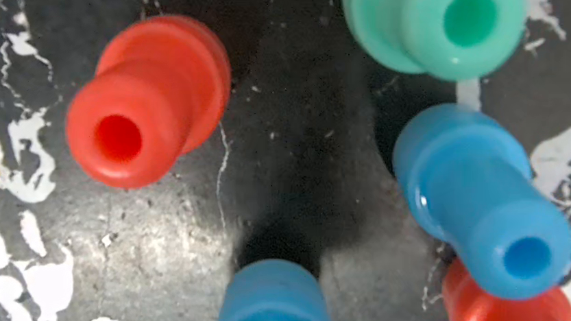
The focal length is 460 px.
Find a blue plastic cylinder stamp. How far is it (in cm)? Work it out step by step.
Pixel: (463, 169)
Opposite edges: (409, 123), (561, 277)
Span in pixels = √((561 − 409)² + (277 − 123)²) = 216 px
Physical span ≈ 3.9 cm
Depth = focal length × physical span ÷ span in pixels = 460 × 3.9 ÷ 216 = 8.3 cm
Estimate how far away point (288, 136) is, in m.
0.110
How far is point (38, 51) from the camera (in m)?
0.105
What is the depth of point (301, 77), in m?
0.106
